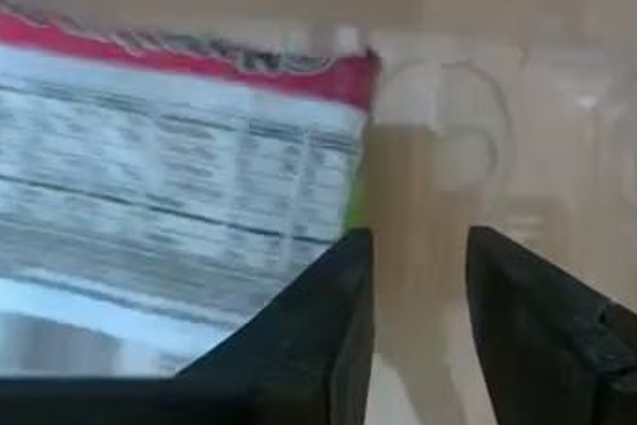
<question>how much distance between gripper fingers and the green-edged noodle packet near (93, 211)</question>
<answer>84 millimeters</answer>
